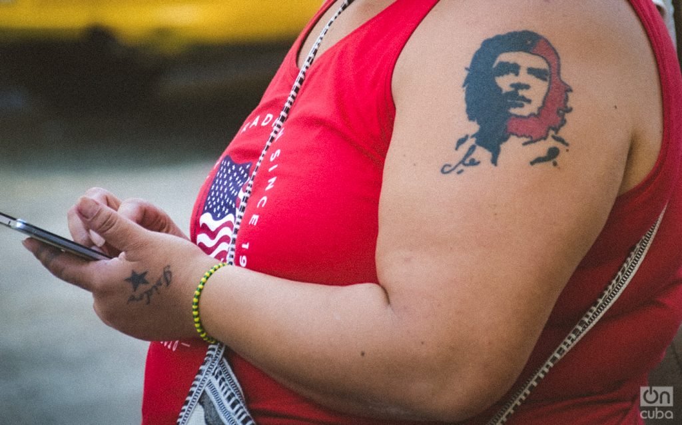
What's the as-the-crow-flies distance from point [502, 326] to the green and yellow bracelet at [197, 304]? Use inches.
Answer:
10.9
Estimate the true distance between point [305, 266] and point [140, 246]. Use inches.
Answer:
6.2
In this picture, how far from the camera is the green and yellow bracelet at [197, 304]? Use inches.
Answer:
39.0
distance from camera to point [305, 266]? Use inches.
Answer:
38.5
Where along the depth axis is point [502, 326], counting from the camera? Use inches.
Answer:
34.3
What distance separates point [140, 246] from the camera? Use inches.
Answer:
40.2
What's the distance to point [563, 239] from the camera position? Use inches.
Answer:
34.3
